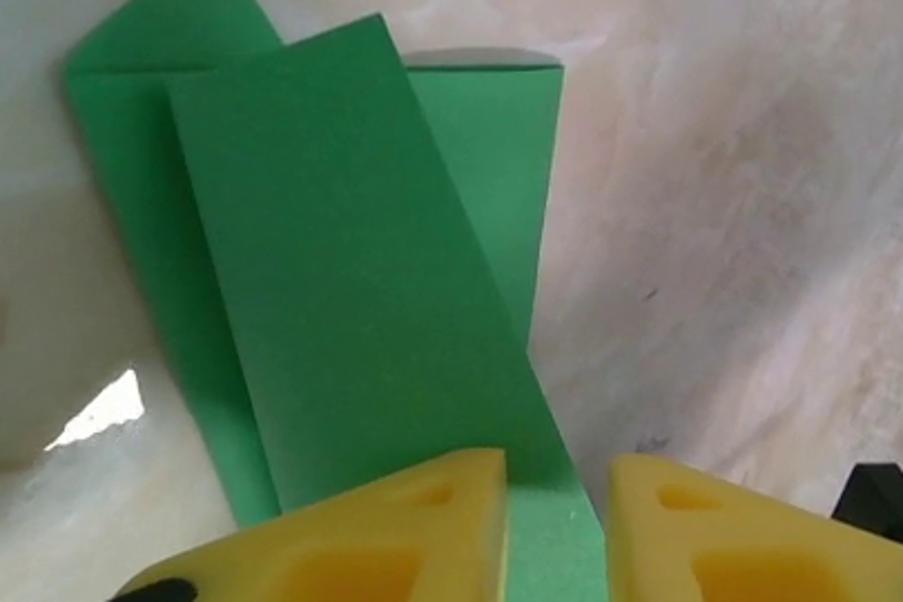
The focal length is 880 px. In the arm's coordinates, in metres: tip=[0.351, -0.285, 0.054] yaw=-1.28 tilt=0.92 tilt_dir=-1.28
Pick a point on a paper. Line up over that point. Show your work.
Paper: pixel (344, 253)
Going straight down, the gripper lands at: (559, 492)
Offset right in the picture ~ -0.008 m
Offset up in the picture ~ 0.026 m
Picture right, in the arm's axes = (cos(yaw), sin(yaw)) = (cos(-1.28), sin(-1.28)) = (0.287, -0.958)
Picture up, in the arm's axes = (-sin(yaw), cos(yaw)) = (0.958, 0.287)
Move = offset right * picture right + offset up * picture up = -0.008 * (0.287, -0.958) + 0.026 * (0.958, 0.287) = (0.023, 0.015) m
New position = tip + move = (0.351, -0.285) + (0.023, 0.015) = (0.374, -0.270) m
Distance to move = sqrt(0.023**2 + 0.015**2) = 0.027 m
Lined up already (within 0.02 m)? 0.027 >= 0.02, so no
